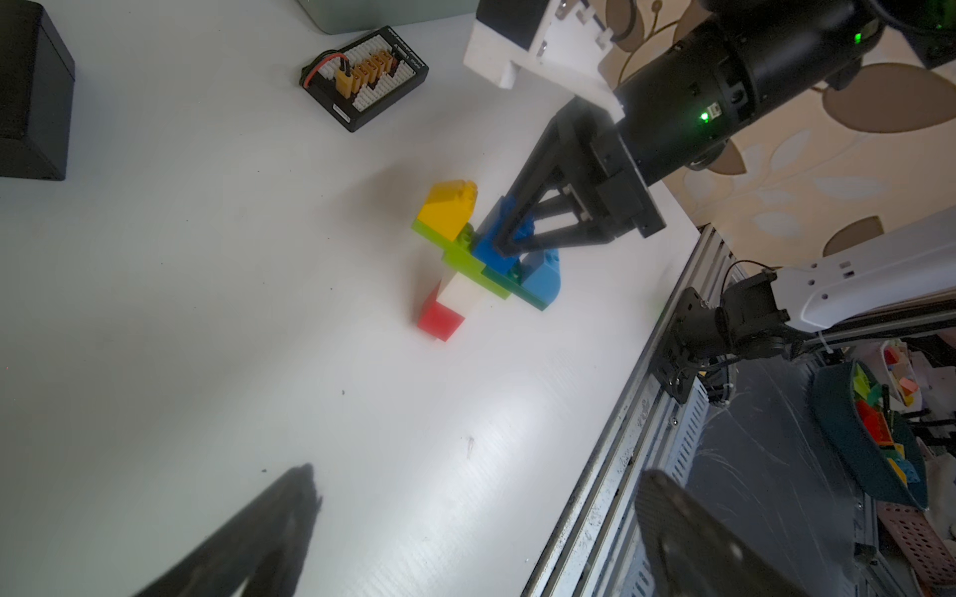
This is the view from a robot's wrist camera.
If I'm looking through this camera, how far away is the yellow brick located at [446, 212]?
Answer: Approximately 9.4 inches
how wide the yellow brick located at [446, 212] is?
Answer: Approximately 1.4 inches
